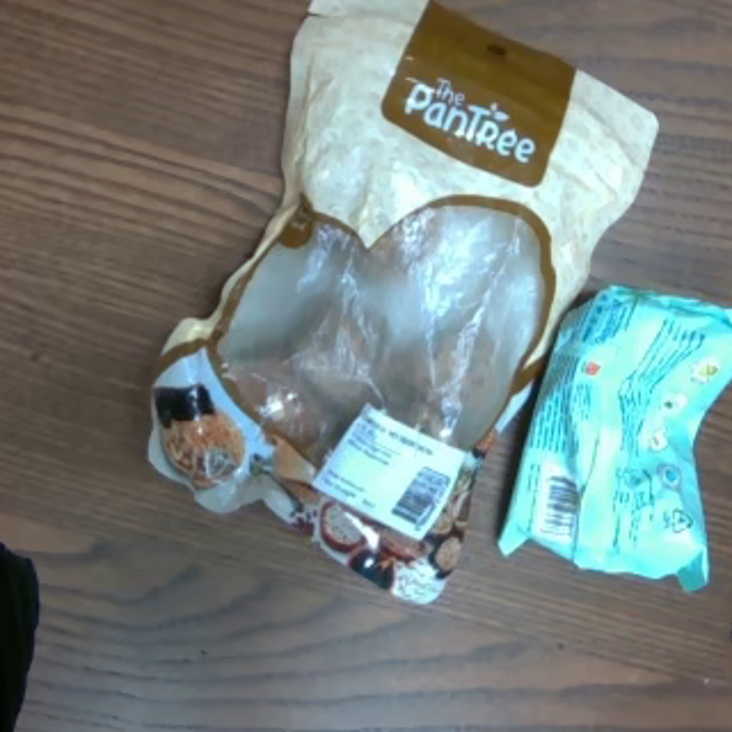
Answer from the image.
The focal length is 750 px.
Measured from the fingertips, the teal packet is 22.0 centimetres away.
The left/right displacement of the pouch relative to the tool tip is 1.3 centimetres right.
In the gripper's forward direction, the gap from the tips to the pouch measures 18.4 centimetres.
